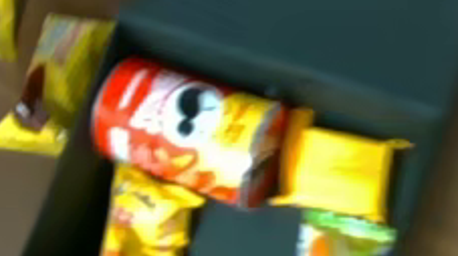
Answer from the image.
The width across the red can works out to 0.061 m.
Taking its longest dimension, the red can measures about 0.110 m.
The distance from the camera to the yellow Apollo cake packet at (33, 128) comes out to 0.431 m.
